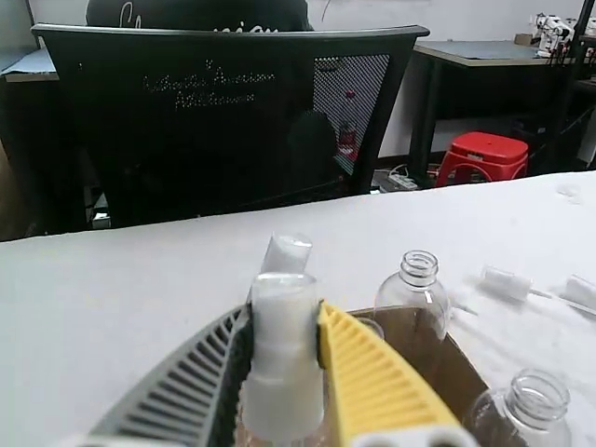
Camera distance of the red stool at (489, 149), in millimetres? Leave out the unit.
1542
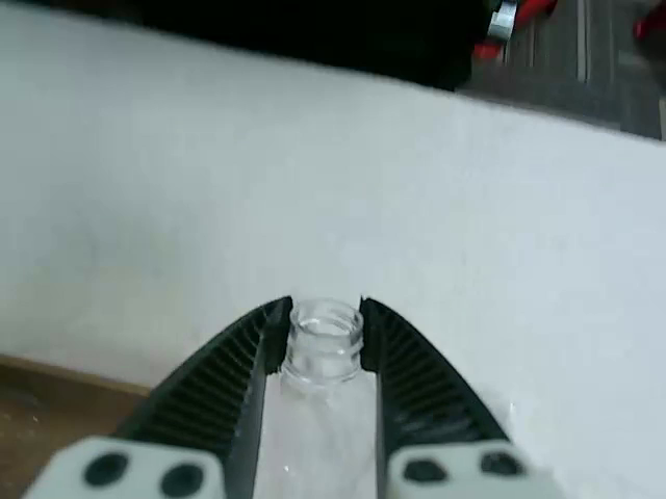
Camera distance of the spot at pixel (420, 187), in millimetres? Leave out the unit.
344
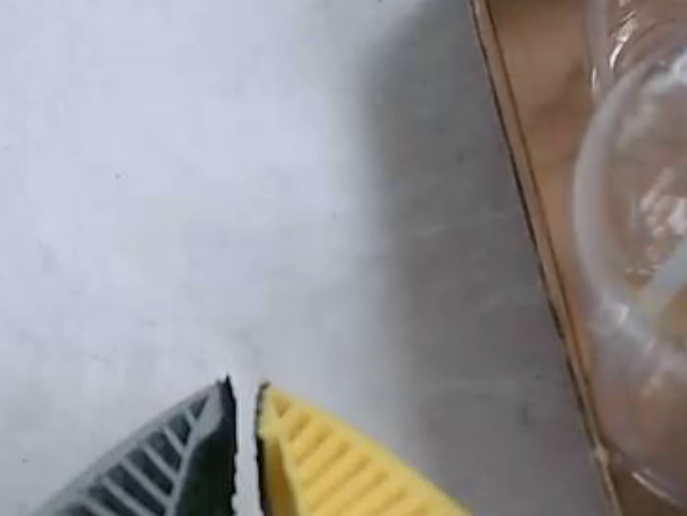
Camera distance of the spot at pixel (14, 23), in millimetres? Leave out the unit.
260
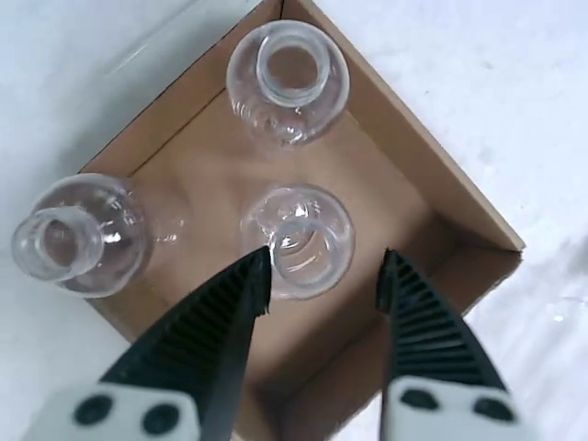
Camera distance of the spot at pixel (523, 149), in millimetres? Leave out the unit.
237
